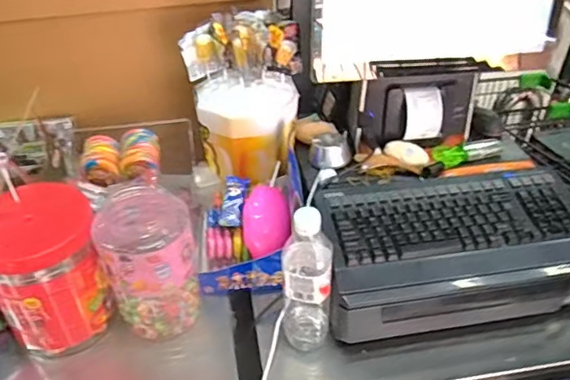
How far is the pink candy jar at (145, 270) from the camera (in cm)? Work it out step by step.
Opposite edges: (132, 181), (164, 337)
Real span ≈ 22.9 cm
Span in pixels = sqrt((164 - 132)^2 + (337 - 181)^2) = 159 px
Focal length ≈ 520 px
Distance from the camera = focal length * real span / span in pixels = 520 * 22.9 / 159 = 74.9 cm
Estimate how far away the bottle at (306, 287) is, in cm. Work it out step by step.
Opposite edges: (306, 206), (306, 351)
Real span ≈ 19.5 cm
Span in pixels = 351 - 206 = 145 px
Distance from the camera = focal length * real span / span in pixels = 520 * 19.5 / 145 = 69.9 cm
